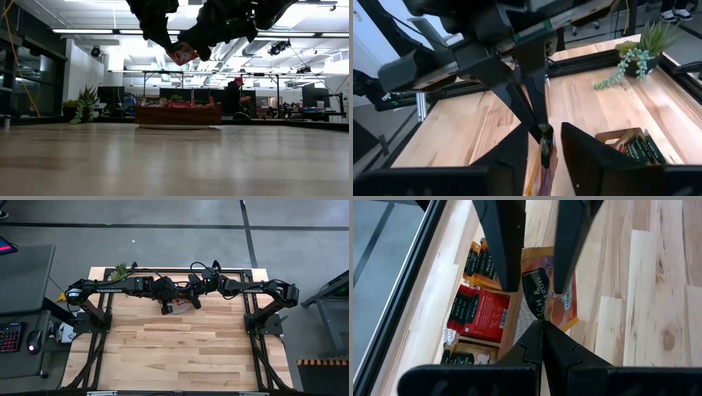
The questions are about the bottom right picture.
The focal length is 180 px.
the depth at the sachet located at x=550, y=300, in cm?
About 10.9 centimeters.
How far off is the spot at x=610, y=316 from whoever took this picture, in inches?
Roughly 11.7 inches from the viewpoint.
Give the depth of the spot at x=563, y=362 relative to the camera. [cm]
6.4 centimeters, roughly.
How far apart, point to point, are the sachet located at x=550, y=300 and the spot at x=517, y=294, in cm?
About 18.5 centimeters, straight-line.
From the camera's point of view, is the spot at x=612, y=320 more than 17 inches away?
no
